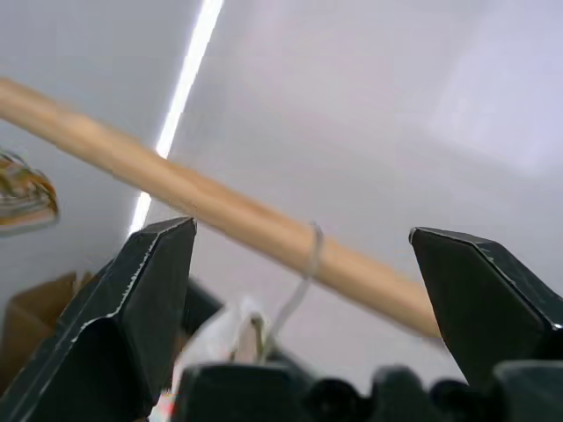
Input: Estimate how far from the lens the surface at (x=139, y=250) is. Round it.
Output: 3 inches.
Input: Estimate how far from the lens the surface at (x=444, y=282) is. Round it.
Output: 3 inches.
Input: Estimate how far from the lens the surface at (x=174, y=316) is. Round it.
Output: 3 inches.
Input: Estimate how far from the lens the surface at (x=151, y=383) is. Round it.
Output: 3 inches.
Input: Estimate how far from the lens the surface at (x=415, y=240) is. Round it.
Output: 4 inches.
